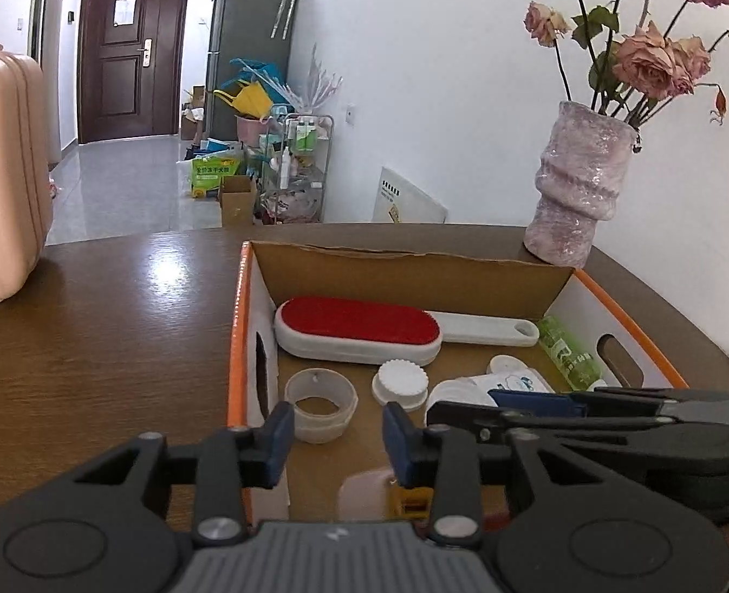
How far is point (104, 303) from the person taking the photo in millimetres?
313

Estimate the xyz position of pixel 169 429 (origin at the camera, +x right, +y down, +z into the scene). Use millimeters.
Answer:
(-124, 84, 227)

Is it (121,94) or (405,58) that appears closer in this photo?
(405,58)

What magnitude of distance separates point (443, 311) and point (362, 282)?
3.31 inches

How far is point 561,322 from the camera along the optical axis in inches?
15.35

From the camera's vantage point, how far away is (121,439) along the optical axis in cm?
20.9

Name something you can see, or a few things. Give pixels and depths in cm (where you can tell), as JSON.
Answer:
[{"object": "brown table", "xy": [71, 361], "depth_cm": 24.8}, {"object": "orange-rimmed cardboard box", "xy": [242, 297], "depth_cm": 23.5}, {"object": "yellow-faced charger", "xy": [409, 500]}]

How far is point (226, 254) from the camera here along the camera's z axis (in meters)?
0.422

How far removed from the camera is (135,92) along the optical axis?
340.5cm

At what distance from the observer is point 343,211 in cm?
186.1

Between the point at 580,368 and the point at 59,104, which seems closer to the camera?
the point at 580,368

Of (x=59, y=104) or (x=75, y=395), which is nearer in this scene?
(x=75, y=395)

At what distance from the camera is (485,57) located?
947 millimetres

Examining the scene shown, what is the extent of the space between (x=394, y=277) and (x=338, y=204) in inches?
64.10

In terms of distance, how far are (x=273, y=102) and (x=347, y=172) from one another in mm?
858

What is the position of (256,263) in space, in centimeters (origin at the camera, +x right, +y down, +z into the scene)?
(-8.4, -2.6, 30.8)

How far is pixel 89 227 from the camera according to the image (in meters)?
1.950

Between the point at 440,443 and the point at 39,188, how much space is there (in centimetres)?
42.7
